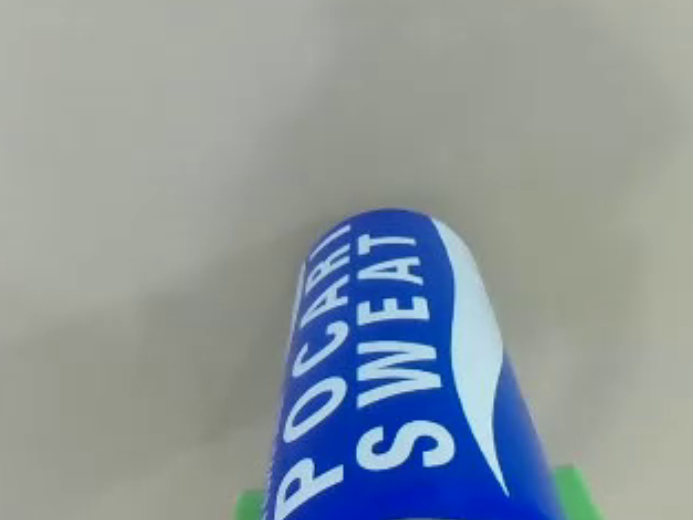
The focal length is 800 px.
(1) Which is the more distant of pixel (497,34) and the can at (401,459)?
Solution: Pixel (497,34)
(2) How far back from the lens is pixel (647,344)? Roughly is fine.
Solution: 244 mm
(3) Which is nearer in depth, pixel (556,514) or pixel (333,357)?
Solution: Pixel (556,514)
(4) In the actual world, the can at (401,459) is how far from pixel (167,142)? Roughly is fine.
Solution: 134 mm
(5) Report the point-to-point distance between pixel (647,344) and pixel (333,357). Roughly is fine.
Solution: 141 mm
(6) Need depth of pixel (167,142) from the camera. Roughly is fine.
Solution: 215 mm
